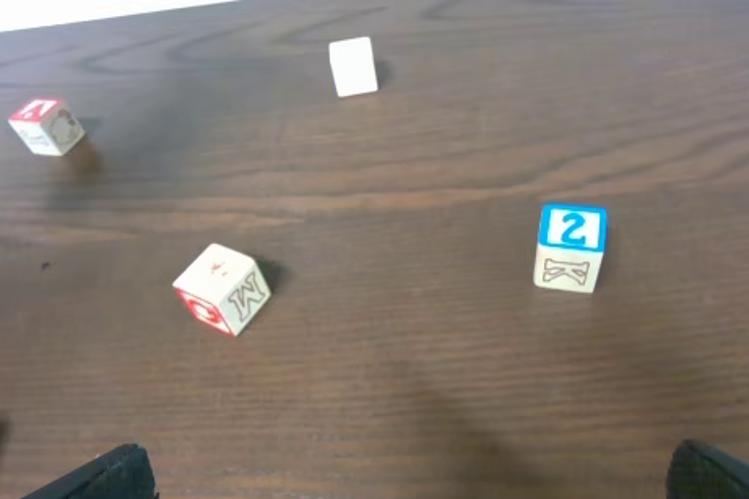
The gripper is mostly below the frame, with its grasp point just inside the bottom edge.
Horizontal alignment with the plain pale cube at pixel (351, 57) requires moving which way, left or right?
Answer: left
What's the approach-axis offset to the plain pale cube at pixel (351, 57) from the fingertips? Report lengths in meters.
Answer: 0.350 meters
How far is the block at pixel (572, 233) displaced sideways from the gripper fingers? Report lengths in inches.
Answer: 3.1 inches to the right
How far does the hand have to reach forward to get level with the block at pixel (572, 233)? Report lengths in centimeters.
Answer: 16.3 centimeters
